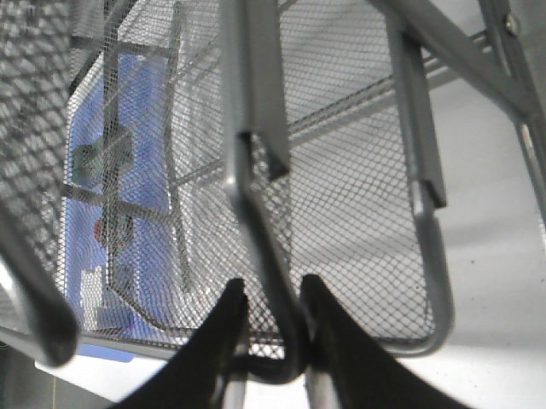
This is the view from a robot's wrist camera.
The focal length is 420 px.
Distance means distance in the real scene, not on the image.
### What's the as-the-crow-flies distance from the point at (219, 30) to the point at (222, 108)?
1.7 cm.

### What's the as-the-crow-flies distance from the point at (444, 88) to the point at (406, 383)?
16.2 cm.

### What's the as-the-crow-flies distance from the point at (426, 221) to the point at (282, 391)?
18.6 cm.

